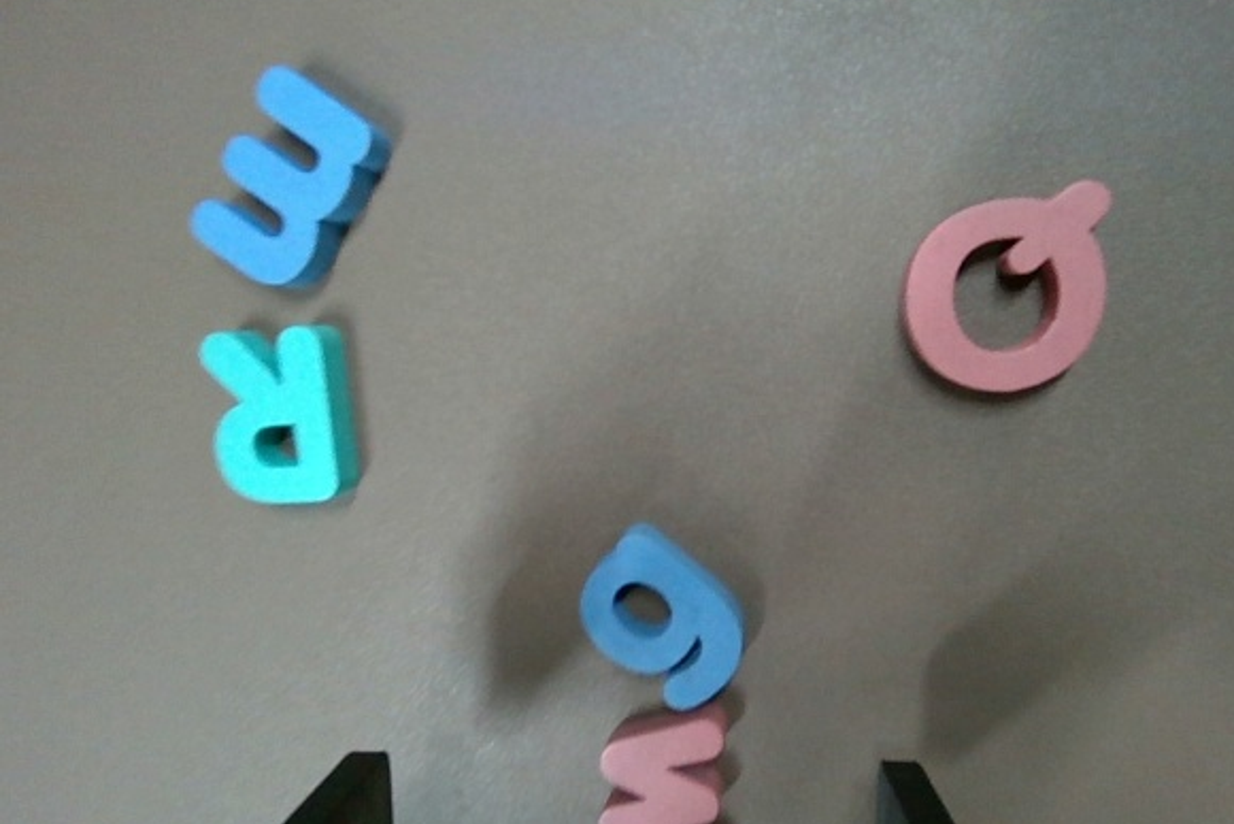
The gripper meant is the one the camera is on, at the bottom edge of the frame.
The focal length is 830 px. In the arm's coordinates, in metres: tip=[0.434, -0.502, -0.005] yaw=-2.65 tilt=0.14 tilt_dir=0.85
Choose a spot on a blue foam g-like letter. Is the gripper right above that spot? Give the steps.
Blue foam g-like letter: pixel (692, 648)
Going straight down, the gripper lands at: (635, 800)
Offset right in the picture ≈ 0.013 m
Offset up in the picture ≈ 0.032 m
Picture right, in the arm's axes = (cos(yaw), sin(yaw)) = (cos(-2.65), sin(-2.65)) = (-0.882, -0.472)
Picture up, in the arm's axes = (-sin(yaw), cos(yaw)) = (0.472, -0.882)
Move = offset right * picture right + offset up * picture up = 0.013 * (-0.882, -0.472) + 0.032 * (0.472, -0.882) = (0.004, -0.034) m
New position = tip + move = (0.434, -0.502) + (0.004, -0.034) = (0.438, -0.536) m
Length of the move = sqrt(0.004^2 + (-0.034)^2) = 0.034 m
Lined up (within 0.02 m)? 0.034 >= 0.02, so no
